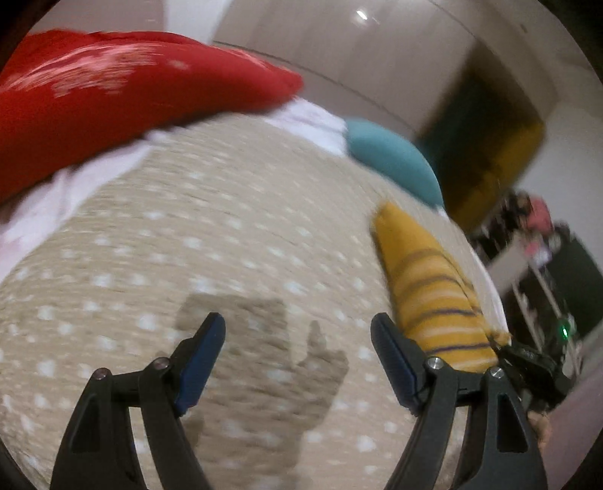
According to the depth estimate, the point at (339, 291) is 0.262 m from the camera.
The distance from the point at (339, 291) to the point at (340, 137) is 0.811 m.
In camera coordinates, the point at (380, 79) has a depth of 1.563 m.
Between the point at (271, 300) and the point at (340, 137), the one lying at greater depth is the point at (340, 137).
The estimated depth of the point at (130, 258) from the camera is 0.167 m.
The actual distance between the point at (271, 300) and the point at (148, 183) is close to 0.204 m.
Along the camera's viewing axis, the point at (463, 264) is 0.533 m out.
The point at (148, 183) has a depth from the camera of 0.233 m.
